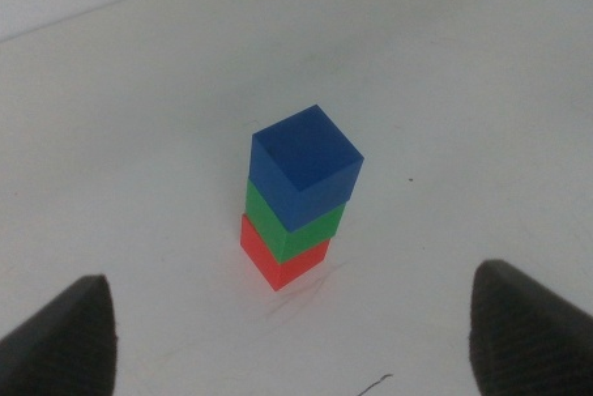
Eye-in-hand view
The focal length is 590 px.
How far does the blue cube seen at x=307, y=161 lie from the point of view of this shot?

about 35.2 centimeters

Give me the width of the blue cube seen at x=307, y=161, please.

about 6.6 centimeters

